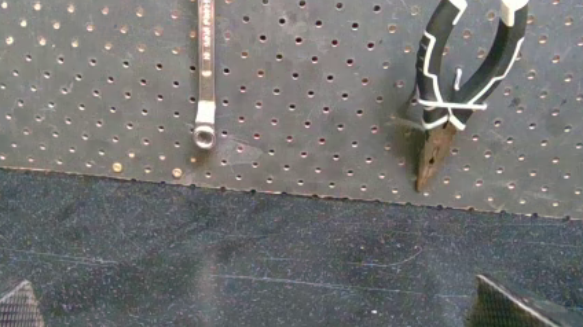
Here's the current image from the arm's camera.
- From the tips of the fingers, how far forward along the approach axis is the pliers at [448, 105]?
- 21.6 cm
- How far across, left or right, is the pliers at [448, 105] from the jaws?
- 12.5 cm to the right
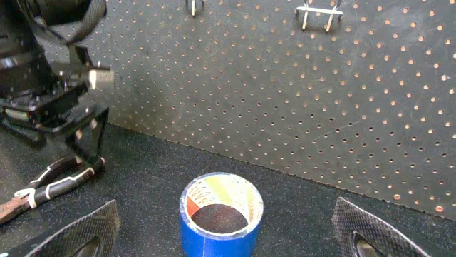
- From the tips of the fingers, how far forward along the approach axis is the tape roll?
- 15.1 cm
- How far across, left or right, is the tape roll from the jaws?
- 1.0 cm to the left
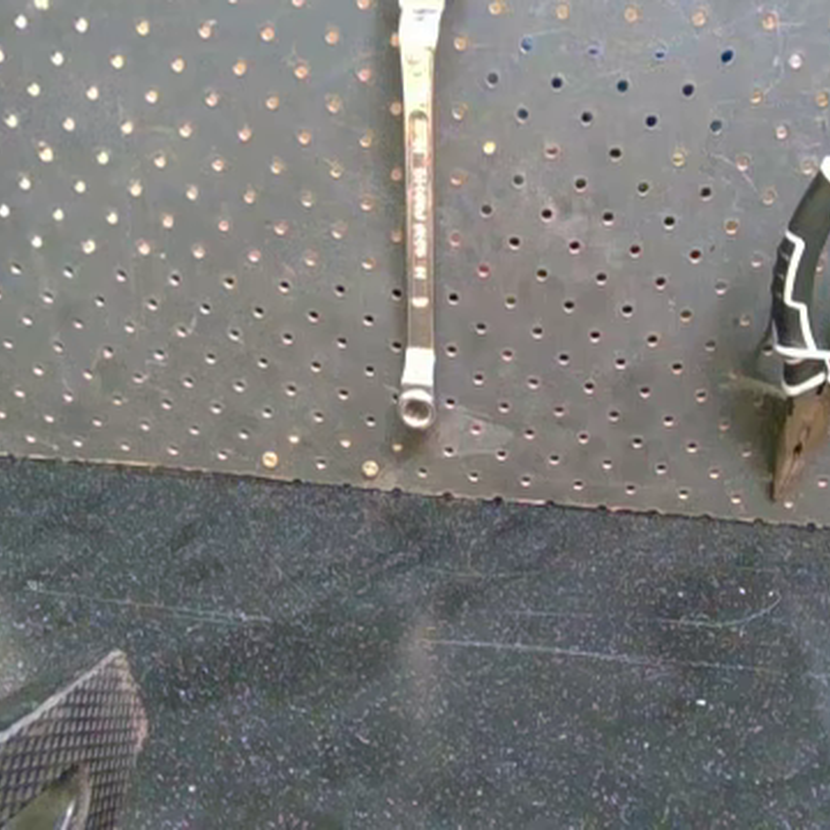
- From the tips of the fingers, how far forward along the approach axis is the pegboard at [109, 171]?
- 26.2 cm
- How far across, left or right, is the pliers at [826, 356] from the jaws?
- 12.5 cm to the right
